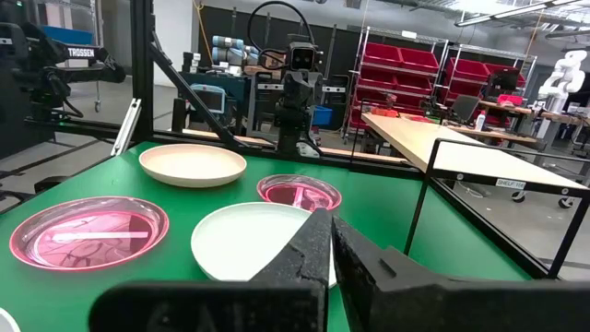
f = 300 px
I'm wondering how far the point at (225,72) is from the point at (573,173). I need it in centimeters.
362.8 centimeters
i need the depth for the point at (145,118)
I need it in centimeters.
70.8 centimeters
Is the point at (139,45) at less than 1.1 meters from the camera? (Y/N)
Y
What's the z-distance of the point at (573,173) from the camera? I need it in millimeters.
3058 millimeters
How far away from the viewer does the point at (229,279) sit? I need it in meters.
0.313 meters
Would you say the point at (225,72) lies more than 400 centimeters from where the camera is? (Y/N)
N
